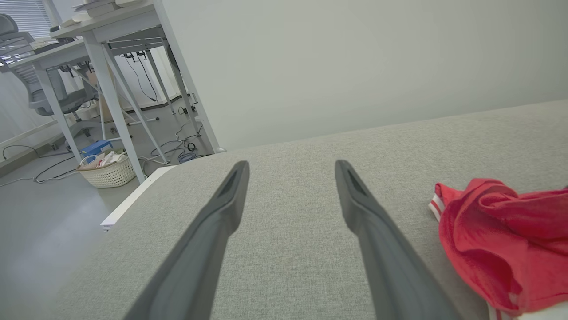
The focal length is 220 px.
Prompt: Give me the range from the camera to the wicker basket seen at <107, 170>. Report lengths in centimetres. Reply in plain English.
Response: Somewhere near 120.2 cm.

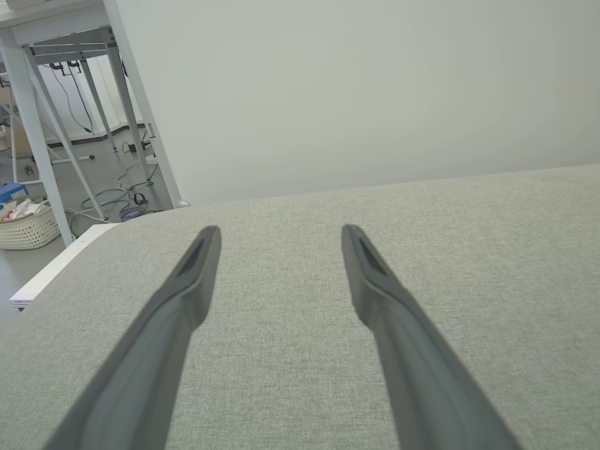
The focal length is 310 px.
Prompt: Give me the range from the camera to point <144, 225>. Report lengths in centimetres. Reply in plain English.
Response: Somewhere near 47.5 cm.

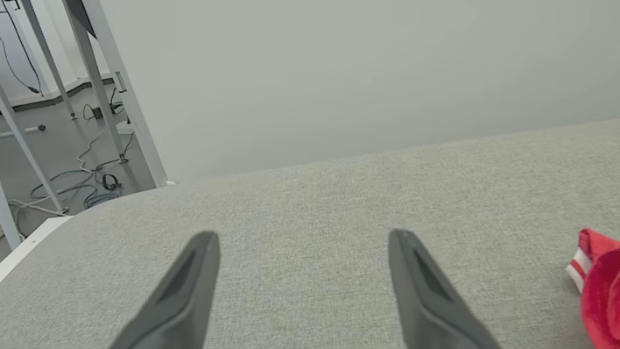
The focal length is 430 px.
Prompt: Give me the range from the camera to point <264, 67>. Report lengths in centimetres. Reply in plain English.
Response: Somewhere near 70.3 cm.

